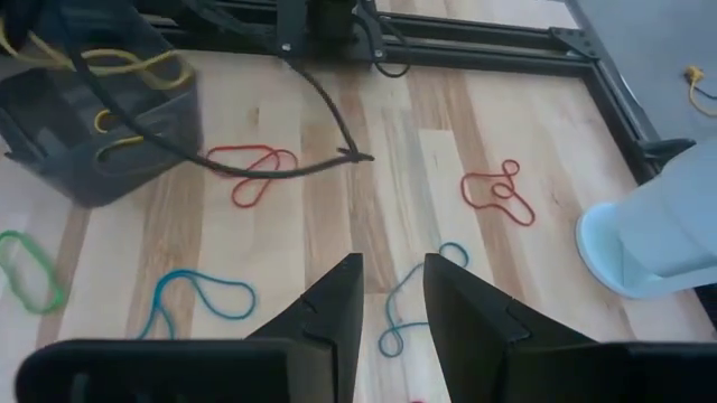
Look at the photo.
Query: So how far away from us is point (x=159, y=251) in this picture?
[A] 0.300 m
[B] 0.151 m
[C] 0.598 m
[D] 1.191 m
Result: [A] 0.300 m
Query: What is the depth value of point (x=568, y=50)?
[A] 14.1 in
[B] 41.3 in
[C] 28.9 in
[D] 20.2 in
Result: [D] 20.2 in
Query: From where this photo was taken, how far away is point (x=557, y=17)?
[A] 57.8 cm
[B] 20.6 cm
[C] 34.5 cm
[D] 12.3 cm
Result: [A] 57.8 cm
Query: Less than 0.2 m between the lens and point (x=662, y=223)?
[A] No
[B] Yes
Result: [A] No
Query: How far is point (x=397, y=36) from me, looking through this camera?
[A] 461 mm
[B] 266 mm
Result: [A] 461 mm
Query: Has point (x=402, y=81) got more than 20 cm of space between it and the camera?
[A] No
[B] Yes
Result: [B] Yes
